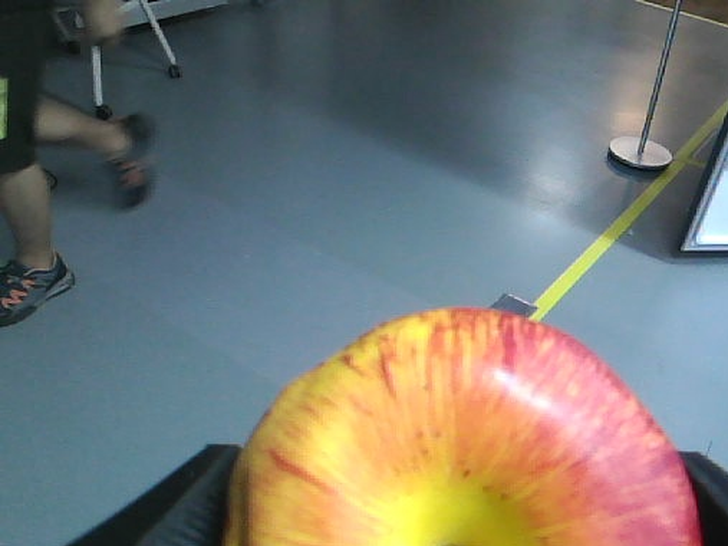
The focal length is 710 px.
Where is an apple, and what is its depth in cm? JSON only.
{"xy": [464, 509], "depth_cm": 10.2}
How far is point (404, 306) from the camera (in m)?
2.030
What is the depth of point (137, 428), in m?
1.590
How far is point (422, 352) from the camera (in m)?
0.106
